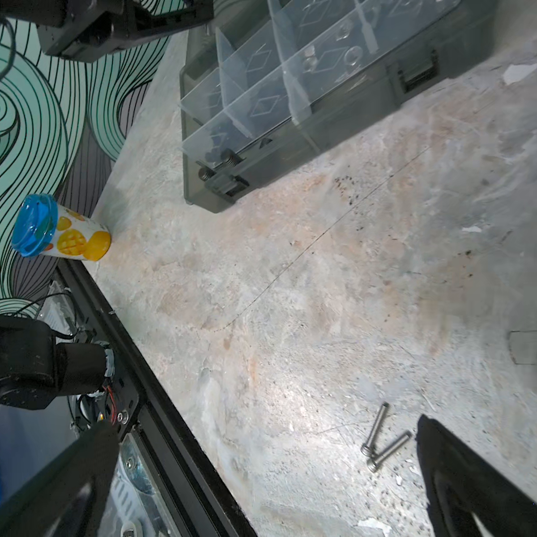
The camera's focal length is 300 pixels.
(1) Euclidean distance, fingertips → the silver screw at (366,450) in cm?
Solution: 16.2 centimetres
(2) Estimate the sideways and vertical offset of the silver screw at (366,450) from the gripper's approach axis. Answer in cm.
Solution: right by 7.6 centimetres and down by 12.0 centimetres
